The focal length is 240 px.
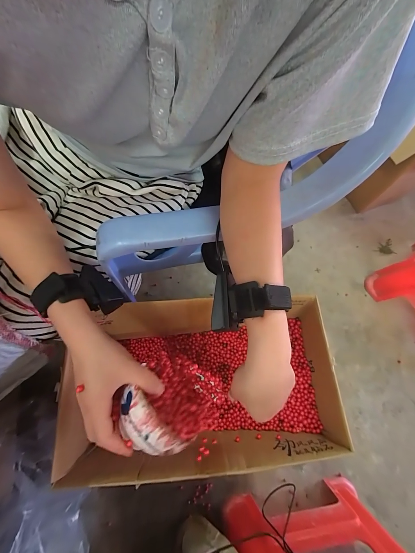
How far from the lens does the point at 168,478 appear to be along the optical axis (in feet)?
1.094

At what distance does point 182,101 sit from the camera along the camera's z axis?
0.584 feet

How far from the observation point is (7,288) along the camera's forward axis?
35.8 cm

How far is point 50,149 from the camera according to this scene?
37.5cm

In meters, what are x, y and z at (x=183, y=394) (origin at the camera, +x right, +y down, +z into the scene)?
(-0.032, 0.155, 0.313)

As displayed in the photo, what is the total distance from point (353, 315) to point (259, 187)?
850 mm

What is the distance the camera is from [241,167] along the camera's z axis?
246mm

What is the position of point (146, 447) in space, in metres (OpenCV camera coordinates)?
(-0.064, 0.180, 0.251)

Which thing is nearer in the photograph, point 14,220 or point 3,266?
point 14,220

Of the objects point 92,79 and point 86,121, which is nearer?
point 92,79

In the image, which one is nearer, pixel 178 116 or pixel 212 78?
pixel 212 78

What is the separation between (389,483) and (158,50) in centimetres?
111.9

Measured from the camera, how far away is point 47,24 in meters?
0.126

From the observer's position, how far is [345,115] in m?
0.200

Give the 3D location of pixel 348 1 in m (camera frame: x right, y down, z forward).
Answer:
(0.072, -0.140, 0.121)

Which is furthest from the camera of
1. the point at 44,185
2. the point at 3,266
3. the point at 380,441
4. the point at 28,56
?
the point at 380,441

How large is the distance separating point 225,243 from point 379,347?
34.44 inches

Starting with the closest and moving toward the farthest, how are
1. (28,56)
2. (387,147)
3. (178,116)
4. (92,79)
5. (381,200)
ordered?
1. (28,56)
2. (92,79)
3. (178,116)
4. (387,147)
5. (381,200)

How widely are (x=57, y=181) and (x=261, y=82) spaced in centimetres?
38.7

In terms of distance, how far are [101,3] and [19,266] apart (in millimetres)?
251

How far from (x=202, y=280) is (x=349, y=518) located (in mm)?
756

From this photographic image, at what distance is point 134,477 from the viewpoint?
338 millimetres

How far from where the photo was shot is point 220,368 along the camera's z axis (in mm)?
493
